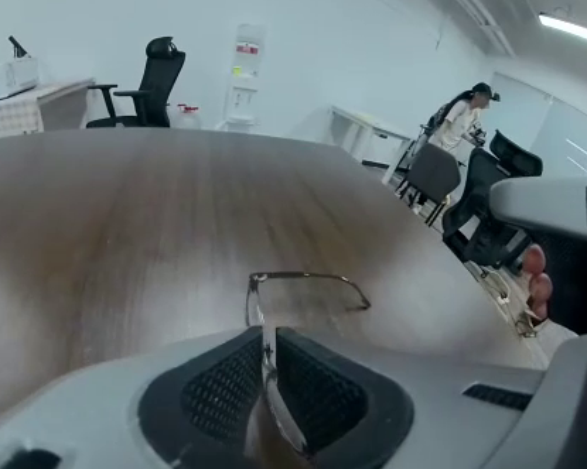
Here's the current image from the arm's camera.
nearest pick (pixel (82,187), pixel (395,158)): Pixel (82,187).
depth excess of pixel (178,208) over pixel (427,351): 52mm.
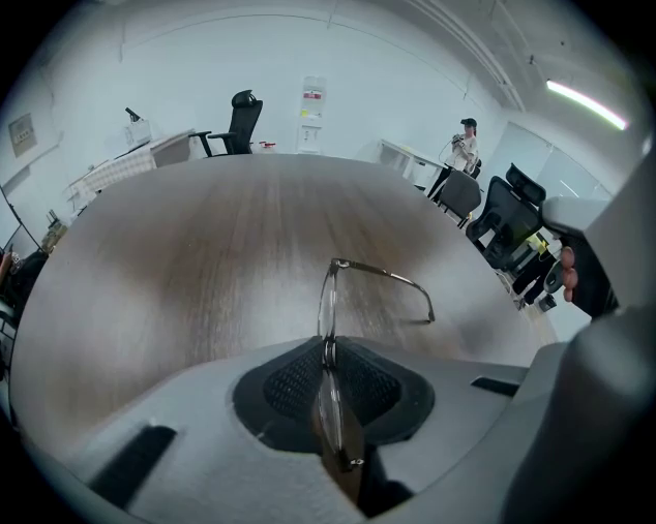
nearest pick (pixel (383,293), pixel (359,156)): Pixel (383,293).
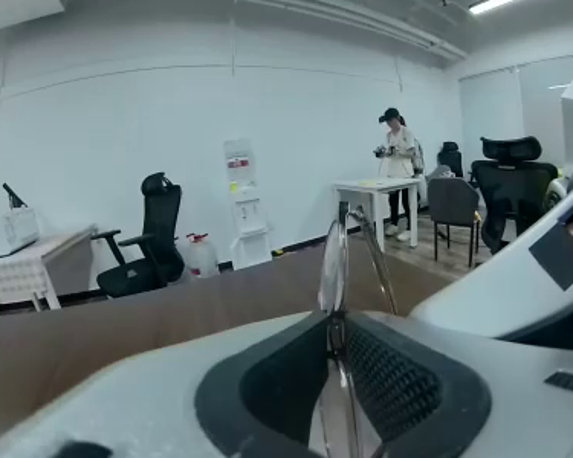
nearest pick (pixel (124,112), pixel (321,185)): Pixel (124,112).
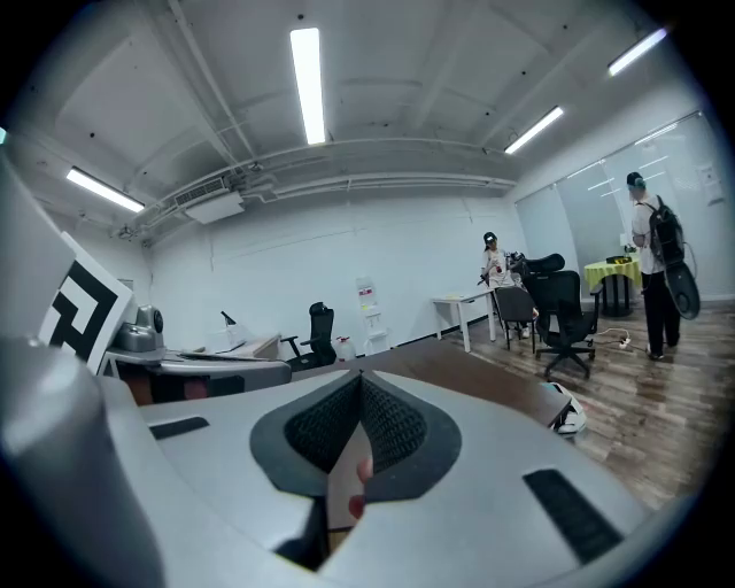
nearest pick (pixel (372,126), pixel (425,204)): Pixel (372,126).
